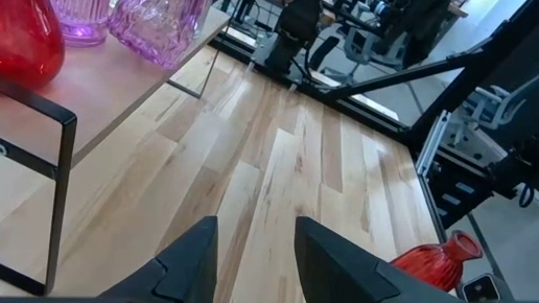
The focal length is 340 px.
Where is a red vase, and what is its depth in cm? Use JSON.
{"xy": [430, 262], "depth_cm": 39.6}
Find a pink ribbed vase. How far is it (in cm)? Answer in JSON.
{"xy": [159, 14], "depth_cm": 25.9}
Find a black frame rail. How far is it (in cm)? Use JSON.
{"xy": [54, 170], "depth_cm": 18.9}
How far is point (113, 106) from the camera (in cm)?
24.4
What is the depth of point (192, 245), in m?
0.082
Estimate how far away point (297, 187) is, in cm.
51.3
